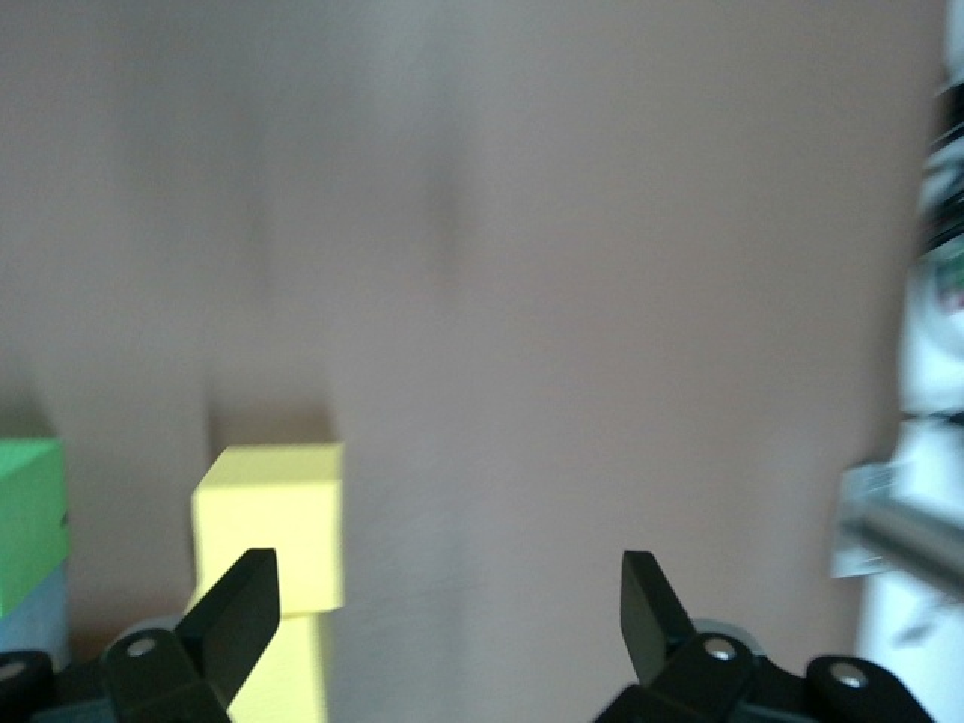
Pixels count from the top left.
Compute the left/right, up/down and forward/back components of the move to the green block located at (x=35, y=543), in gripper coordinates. 19.7 centimeters to the left, 2.7 centimeters down, 9.9 centimeters forward
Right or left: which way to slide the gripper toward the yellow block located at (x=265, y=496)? left
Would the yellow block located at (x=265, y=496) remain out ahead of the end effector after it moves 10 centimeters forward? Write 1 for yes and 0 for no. 0
